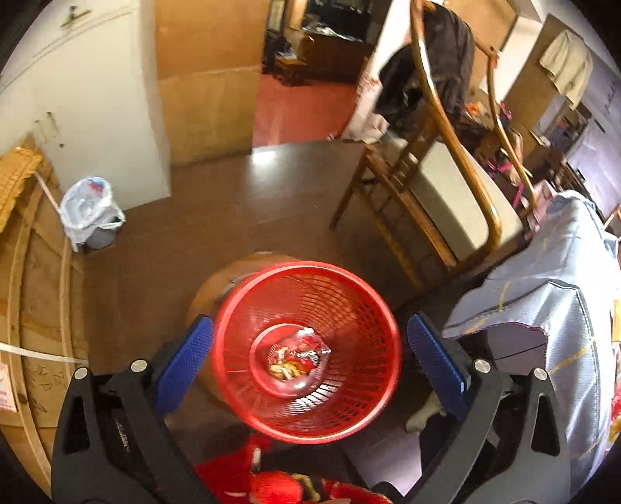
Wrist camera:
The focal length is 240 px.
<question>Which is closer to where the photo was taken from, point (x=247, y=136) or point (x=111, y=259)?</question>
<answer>point (x=111, y=259)</answer>
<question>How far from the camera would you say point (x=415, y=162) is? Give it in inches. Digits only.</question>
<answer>22.3</answer>
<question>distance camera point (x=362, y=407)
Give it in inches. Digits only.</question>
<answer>9.0</answer>
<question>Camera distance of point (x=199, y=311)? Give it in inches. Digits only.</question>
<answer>15.5</answer>
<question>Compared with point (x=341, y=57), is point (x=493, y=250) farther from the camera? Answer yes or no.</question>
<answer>No.</answer>
